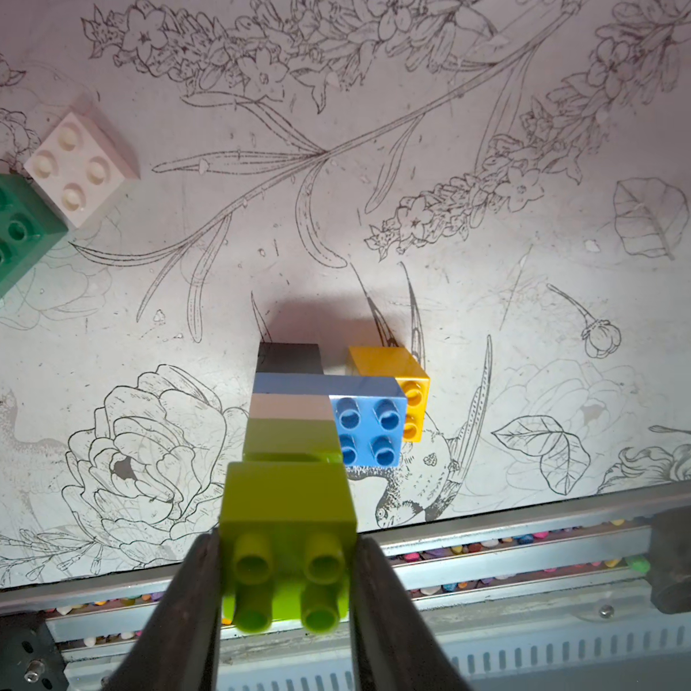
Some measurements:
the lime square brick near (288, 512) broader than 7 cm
No.

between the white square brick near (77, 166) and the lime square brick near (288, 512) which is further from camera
The white square brick.

